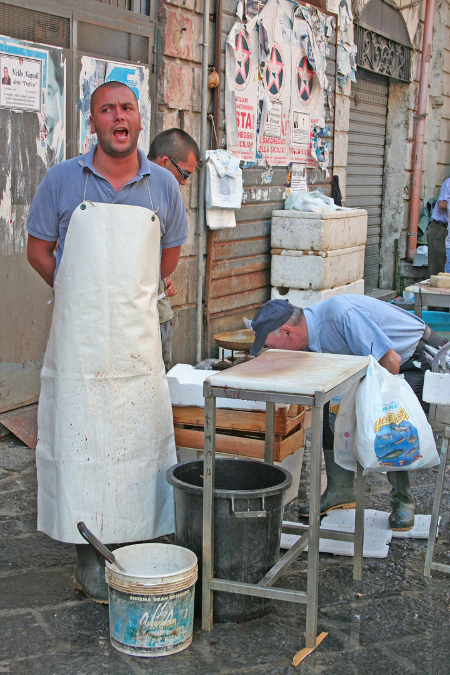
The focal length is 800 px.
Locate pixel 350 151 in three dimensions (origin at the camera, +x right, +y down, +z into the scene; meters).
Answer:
(1.64, -2.44, 10.52)

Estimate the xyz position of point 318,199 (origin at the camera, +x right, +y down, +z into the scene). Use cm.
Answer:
(94, -140, 812)

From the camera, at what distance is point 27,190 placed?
16.4 feet

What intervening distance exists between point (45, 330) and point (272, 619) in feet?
9.17

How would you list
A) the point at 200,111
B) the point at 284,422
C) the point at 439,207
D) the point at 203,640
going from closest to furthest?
the point at 203,640, the point at 284,422, the point at 200,111, the point at 439,207

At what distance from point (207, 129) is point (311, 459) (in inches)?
176

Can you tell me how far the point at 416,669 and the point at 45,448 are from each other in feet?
5.28

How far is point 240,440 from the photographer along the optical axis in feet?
13.0

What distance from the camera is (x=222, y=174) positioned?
6723 millimetres

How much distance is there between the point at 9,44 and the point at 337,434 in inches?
118

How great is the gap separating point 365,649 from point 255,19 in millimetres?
5871

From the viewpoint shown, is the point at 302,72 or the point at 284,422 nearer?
the point at 284,422

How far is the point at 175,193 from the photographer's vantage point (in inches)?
131

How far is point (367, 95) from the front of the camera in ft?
36.0

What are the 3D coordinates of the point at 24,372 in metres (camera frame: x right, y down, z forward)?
(-1.29, 0.23, 5.16)

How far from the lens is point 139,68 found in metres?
5.86

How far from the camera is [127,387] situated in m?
3.13

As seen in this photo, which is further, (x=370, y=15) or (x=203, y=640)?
(x=370, y=15)

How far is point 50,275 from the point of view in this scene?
331 centimetres

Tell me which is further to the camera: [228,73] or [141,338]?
[228,73]

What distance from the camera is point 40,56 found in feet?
16.2

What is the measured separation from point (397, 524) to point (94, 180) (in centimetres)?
221

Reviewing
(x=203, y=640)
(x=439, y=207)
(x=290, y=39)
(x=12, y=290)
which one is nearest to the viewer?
(x=203, y=640)
